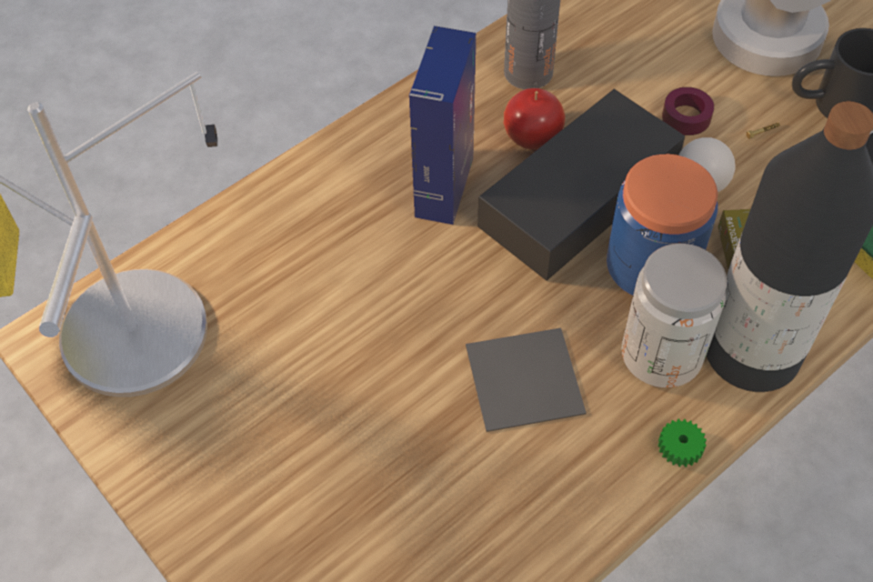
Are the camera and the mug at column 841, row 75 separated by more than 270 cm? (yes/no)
No.
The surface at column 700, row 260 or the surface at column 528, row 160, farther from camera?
surface at column 528, row 160
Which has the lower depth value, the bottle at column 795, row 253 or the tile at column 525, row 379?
bottle
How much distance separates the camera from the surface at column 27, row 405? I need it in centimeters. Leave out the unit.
186.4
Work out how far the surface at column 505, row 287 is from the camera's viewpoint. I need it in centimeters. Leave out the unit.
108.2
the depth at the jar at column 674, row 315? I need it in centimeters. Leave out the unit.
92.3
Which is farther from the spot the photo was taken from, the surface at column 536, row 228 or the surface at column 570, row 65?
surface at column 570, row 65
